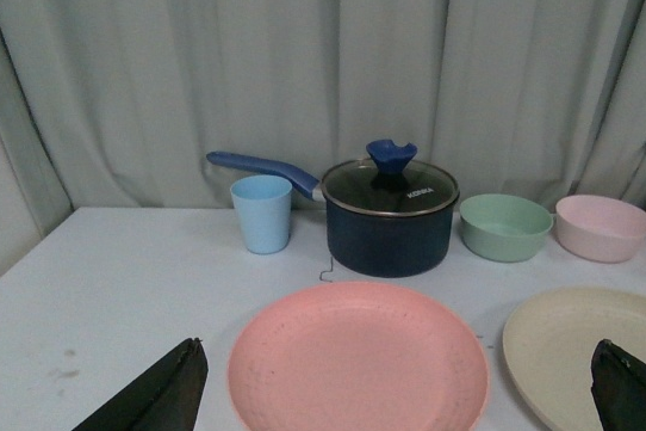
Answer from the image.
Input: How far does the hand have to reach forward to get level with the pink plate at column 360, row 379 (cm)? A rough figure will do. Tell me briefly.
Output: About 24cm along the axis.
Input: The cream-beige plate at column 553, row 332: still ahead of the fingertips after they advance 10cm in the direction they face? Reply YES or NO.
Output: YES
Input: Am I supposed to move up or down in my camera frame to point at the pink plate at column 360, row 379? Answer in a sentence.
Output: It has to go down to point at the pink plate at column 360, row 379.
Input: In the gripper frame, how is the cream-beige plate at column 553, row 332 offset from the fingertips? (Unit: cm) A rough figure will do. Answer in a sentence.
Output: The TCP reaches the cream-beige plate at column 553, row 332 after a tool-frame translation of 20cm right, 24cm down and 29cm forward.
